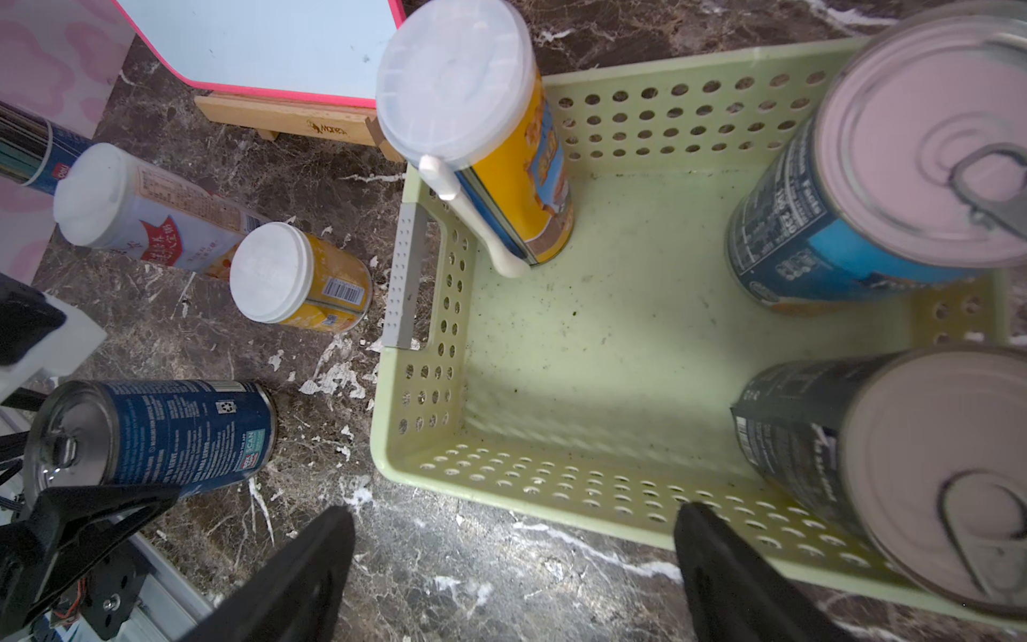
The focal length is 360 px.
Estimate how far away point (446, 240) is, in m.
0.24
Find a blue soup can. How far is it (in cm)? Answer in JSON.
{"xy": [886, 206], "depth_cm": 12.2}
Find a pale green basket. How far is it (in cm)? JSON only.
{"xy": [554, 411], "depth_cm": 25.2}
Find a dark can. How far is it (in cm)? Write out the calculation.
Location: (183, 433)
Opposite edges: (147, 381), (152, 482)
Size in the image = sqrt((152 - 147)^2 + (482 - 381)^2) = 101 px
Physical size: about 6.3 cm
Depth = focal length * physical size / size in the image = 360 * 6.3 / 101 = 22.5 cm
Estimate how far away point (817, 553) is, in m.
0.15
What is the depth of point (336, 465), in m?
0.30
